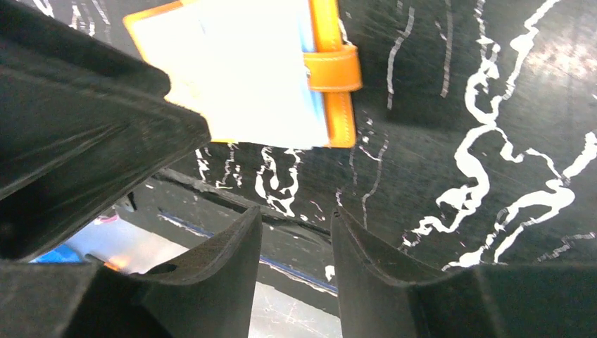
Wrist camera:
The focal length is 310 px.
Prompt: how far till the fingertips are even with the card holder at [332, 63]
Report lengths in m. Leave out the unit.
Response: 0.065

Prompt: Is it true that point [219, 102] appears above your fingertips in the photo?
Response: yes

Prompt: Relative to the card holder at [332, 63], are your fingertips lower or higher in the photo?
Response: lower

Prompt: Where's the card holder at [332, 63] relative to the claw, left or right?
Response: right

